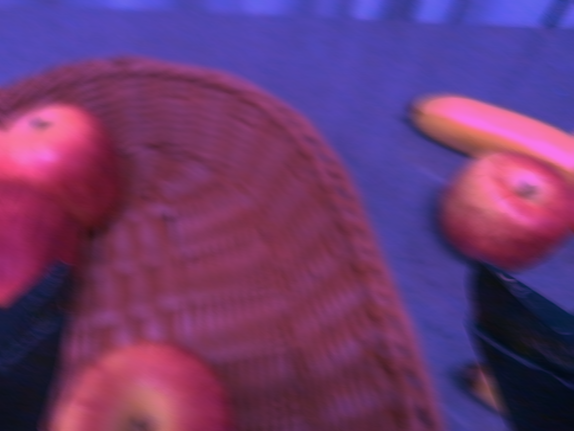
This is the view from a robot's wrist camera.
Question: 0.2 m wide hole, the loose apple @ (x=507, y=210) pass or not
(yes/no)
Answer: yes

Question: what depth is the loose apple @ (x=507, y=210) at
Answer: approximately 0.261 m

